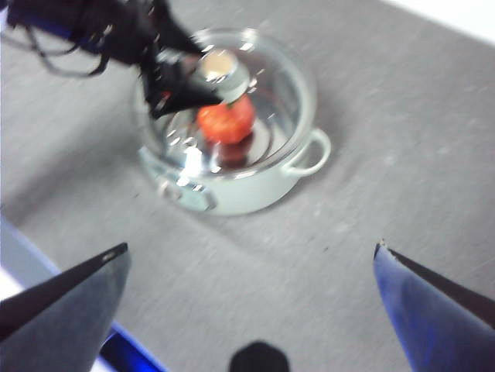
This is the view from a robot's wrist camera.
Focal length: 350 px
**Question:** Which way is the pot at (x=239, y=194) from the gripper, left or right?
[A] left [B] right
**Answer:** [A]

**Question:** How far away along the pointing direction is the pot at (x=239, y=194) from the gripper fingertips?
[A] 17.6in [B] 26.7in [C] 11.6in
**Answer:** [C]

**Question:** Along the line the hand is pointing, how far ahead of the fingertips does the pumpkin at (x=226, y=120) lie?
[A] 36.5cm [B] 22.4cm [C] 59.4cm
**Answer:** [A]

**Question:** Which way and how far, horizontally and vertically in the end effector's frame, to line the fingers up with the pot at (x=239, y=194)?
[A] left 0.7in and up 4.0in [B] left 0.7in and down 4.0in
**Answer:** [B]

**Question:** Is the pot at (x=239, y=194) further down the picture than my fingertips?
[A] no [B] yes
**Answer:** [A]

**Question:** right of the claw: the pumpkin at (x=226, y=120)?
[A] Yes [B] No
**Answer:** [B]

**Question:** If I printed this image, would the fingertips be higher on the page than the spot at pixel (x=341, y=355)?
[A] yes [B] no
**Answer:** [A]

